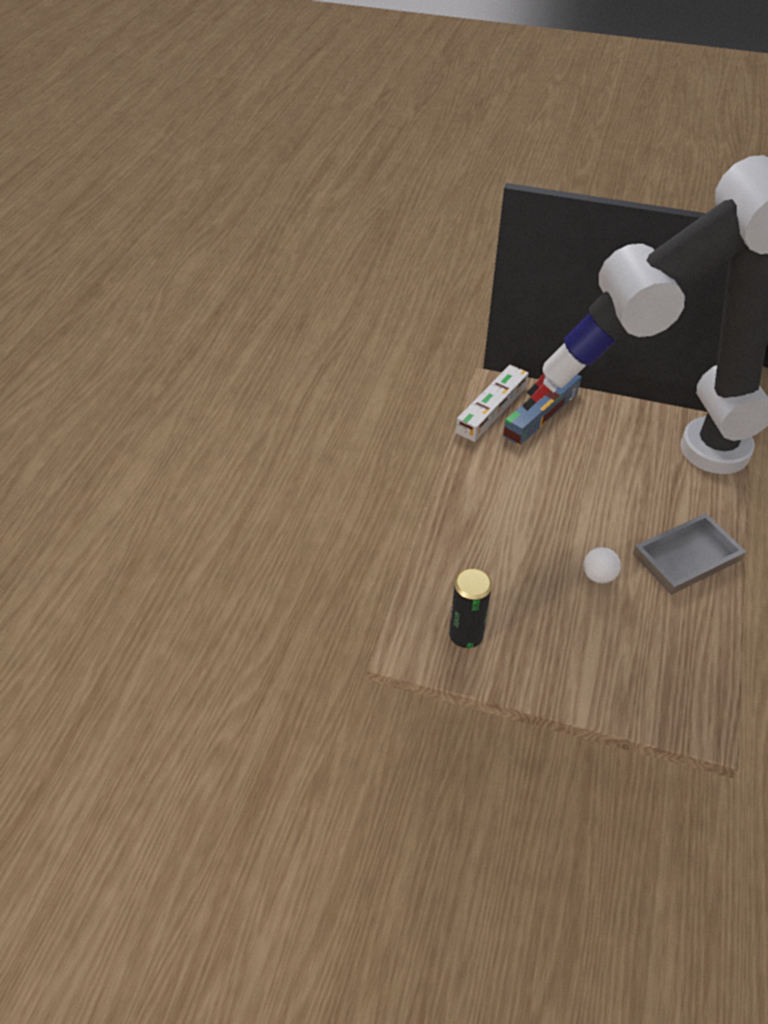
Q: Of the can at pixel (469, 608) and point (513, 428), which sits deeper in the scene?
A: Point (513, 428)
Q: Checking: how far is the box at pixel (491, 403) from my camera right now, in centimeters?
A: 163 centimetres
Q: Find the depth of point (589, 262). Measure in centimeters.
A: 170 centimetres
Q: Calculate the distance from the can at pixel (469, 608) to the ball at pixel (602, 565). Measure in centimeters.
A: 26 centimetres
Q: Compute the depth difference, point (566, 846) minus point (766, 229). Measure in centimeters.
A: 74 centimetres
Q: At what distance from the camera does the ball at pixel (602, 565) appear, in centimeters?
A: 136 centimetres
Q: Which object has the greater depth, point (530, 367) or point (576, 135)?
A: Point (576, 135)
